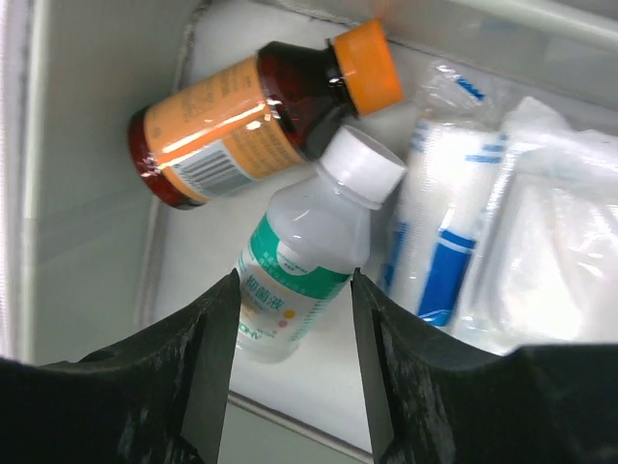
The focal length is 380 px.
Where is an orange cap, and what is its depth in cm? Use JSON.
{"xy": [361, 48], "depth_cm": 11.9}
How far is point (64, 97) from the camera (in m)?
0.116
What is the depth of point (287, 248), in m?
0.129
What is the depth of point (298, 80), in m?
0.122
